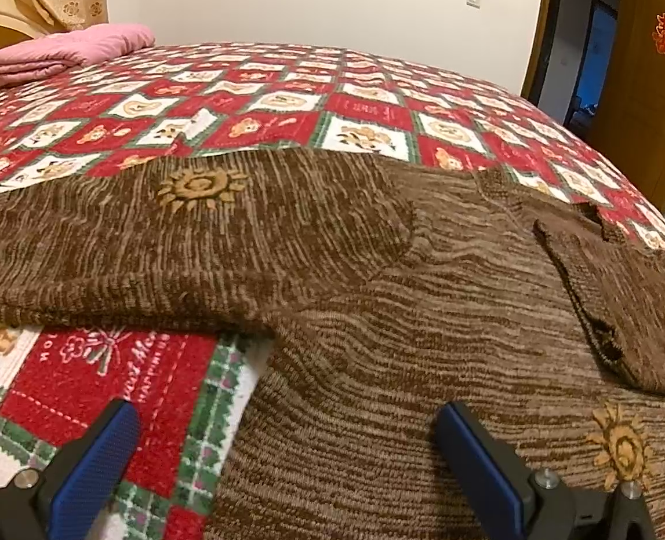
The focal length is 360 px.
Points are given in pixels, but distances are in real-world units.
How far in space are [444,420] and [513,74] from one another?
2429mm

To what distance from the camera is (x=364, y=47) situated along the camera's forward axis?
173.7cm

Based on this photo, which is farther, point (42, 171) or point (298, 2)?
point (298, 2)

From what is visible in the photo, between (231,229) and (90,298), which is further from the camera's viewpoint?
(231,229)

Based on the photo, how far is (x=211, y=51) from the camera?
2.674 feet

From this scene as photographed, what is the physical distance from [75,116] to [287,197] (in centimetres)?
37.2

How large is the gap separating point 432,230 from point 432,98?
0.451 metres

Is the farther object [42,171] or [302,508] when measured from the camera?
[42,171]

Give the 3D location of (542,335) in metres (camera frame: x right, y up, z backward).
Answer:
(0.104, -0.029, -0.150)

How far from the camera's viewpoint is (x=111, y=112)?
354 mm

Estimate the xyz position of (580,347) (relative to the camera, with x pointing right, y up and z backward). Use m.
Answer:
(0.131, -0.036, -0.149)

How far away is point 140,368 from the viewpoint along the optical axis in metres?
0.109

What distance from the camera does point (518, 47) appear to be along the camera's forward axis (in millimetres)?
1685

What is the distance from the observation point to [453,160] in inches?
12.40

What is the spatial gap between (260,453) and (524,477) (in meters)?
0.073

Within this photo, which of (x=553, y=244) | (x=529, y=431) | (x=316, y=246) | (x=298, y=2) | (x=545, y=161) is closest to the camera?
(x=529, y=431)

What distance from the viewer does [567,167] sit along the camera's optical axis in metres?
0.414

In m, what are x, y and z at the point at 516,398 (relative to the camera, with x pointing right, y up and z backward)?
(0.075, -0.048, -0.121)

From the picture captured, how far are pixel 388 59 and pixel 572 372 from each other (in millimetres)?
1192

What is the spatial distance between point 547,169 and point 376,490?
0.431 meters

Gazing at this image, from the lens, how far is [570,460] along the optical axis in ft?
0.331

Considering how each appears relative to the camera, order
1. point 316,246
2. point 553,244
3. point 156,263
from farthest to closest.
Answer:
1. point 553,244
2. point 316,246
3. point 156,263

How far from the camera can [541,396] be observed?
0.123 metres
